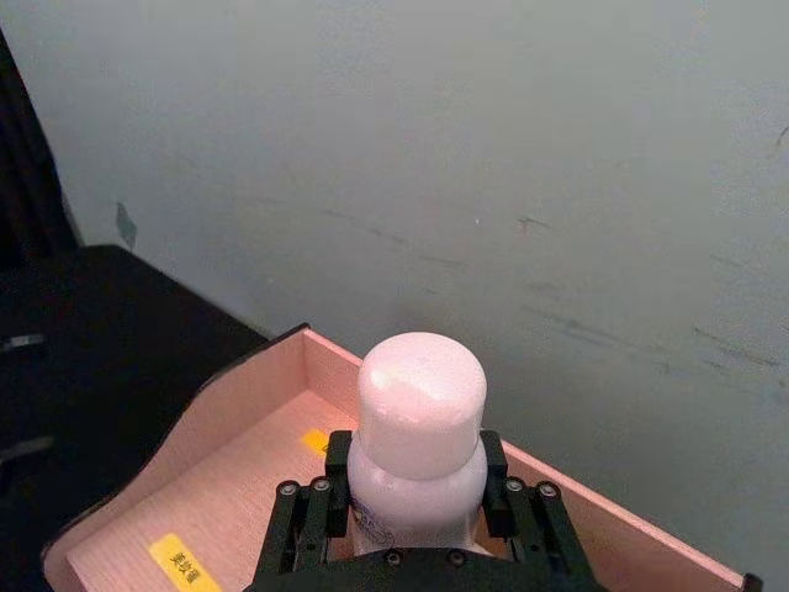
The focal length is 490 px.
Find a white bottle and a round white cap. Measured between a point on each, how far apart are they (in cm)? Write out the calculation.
White bottle: at (417, 465), depth ≈ 12.2 cm
Round white cap: at (423, 385), depth ≈ 11.9 cm
Gap across the image ≈ 2.1 cm
Depth gap = 12.2 − 11.9 = 0.3 cm
Distance = √(gap across the image² + depth gap²) = √(2.1² + 0.3²) = 2.1 cm
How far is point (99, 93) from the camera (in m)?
0.59
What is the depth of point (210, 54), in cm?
42.4
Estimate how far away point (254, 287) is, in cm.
54.3
